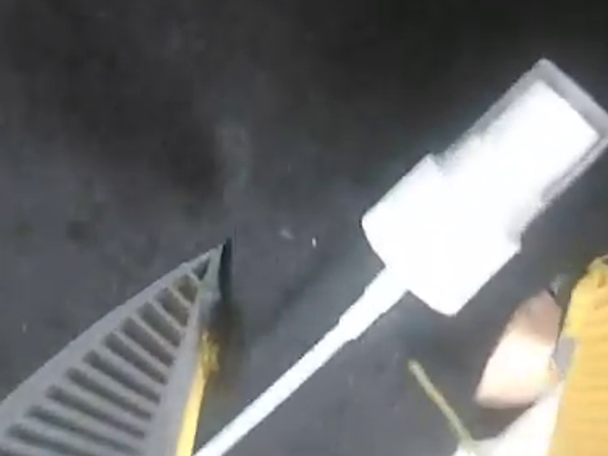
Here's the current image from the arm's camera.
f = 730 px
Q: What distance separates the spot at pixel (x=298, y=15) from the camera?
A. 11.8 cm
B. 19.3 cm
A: A.
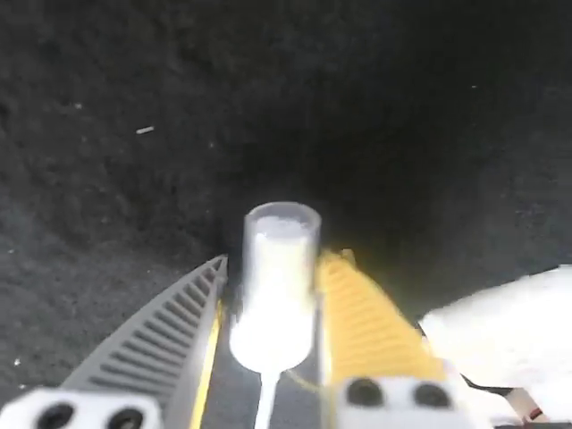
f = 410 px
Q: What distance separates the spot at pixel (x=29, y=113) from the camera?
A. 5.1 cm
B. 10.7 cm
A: B.
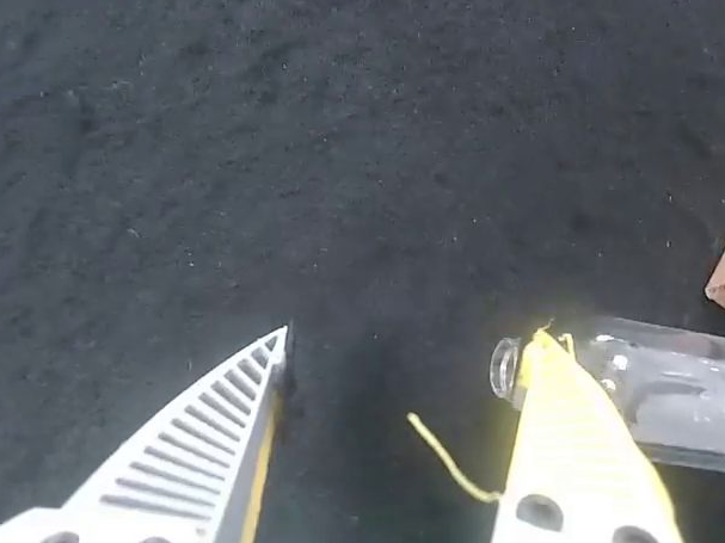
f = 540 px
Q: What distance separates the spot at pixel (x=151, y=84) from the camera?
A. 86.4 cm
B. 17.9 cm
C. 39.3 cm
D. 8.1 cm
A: B.
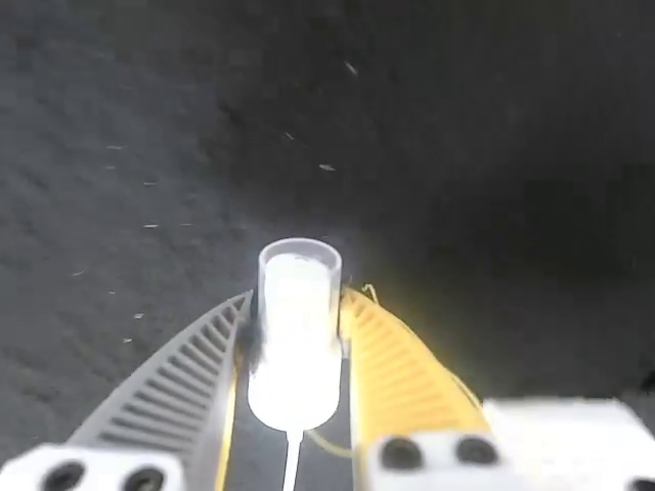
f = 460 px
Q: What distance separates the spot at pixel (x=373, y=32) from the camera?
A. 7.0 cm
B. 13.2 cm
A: B.
